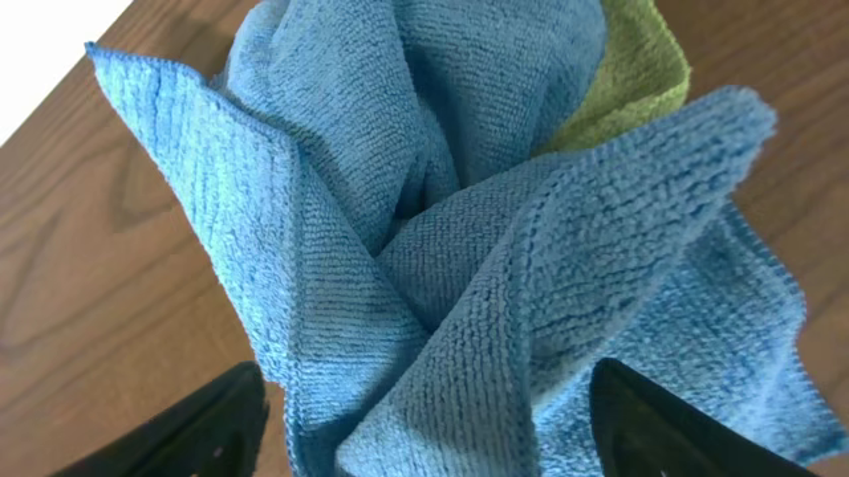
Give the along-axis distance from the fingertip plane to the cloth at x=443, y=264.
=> About 1.1 in.
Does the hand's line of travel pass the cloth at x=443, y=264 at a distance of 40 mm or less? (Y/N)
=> Y.
